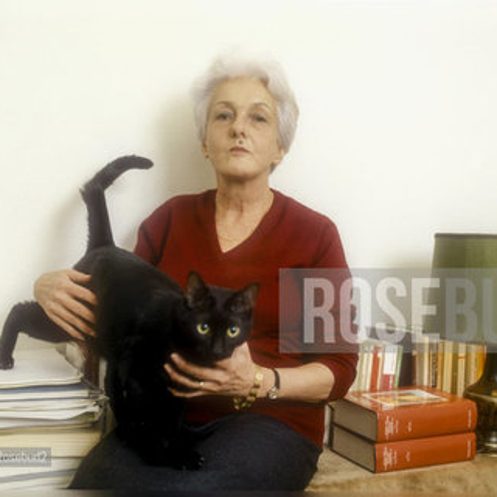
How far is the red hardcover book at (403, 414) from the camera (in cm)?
127.0
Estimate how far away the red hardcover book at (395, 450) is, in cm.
125.3
